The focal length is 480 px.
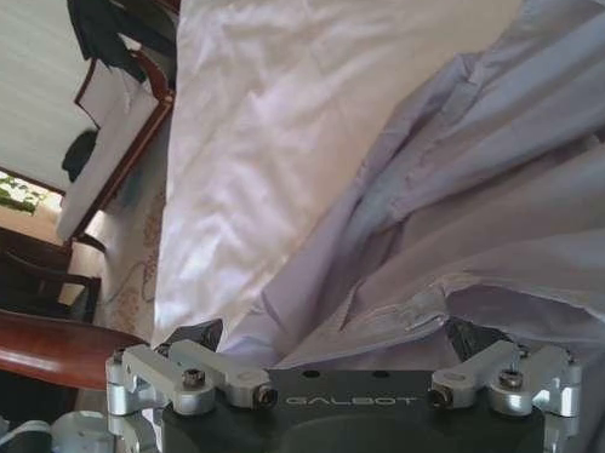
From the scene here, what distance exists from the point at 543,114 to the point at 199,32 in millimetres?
1000

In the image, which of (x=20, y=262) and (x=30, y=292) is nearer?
(x=20, y=262)

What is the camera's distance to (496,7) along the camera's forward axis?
1.172ft

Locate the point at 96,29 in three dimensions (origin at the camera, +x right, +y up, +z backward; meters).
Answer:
(-1.110, 1.064, -2.552)

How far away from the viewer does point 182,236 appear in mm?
657

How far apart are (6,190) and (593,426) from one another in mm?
6239

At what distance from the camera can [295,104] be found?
535 millimetres

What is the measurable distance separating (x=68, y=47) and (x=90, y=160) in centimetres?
81.2

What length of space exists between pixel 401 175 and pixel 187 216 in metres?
0.430

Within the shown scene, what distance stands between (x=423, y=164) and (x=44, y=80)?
3.957m

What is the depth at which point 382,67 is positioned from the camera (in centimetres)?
43.6

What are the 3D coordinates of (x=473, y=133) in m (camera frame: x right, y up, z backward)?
(0.100, 0.054, -0.275)

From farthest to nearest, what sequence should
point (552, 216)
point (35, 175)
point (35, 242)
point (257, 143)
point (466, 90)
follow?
point (35, 242)
point (35, 175)
point (257, 143)
point (466, 90)
point (552, 216)

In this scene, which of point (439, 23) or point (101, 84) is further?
point (101, 84)

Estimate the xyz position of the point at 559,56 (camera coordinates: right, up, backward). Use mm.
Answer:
(139, 92, -251)

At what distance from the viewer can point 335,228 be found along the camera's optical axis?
31.0cm

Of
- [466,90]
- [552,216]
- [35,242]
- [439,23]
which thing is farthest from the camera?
[35,242]

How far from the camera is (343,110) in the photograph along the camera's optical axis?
45.9cm

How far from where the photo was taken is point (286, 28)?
2.121 feet

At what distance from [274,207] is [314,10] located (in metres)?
0.270

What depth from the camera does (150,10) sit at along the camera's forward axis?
8.999 ft

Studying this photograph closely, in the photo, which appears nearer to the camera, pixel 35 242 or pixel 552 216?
pixel 552 216

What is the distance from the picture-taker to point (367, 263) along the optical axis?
0.314 m
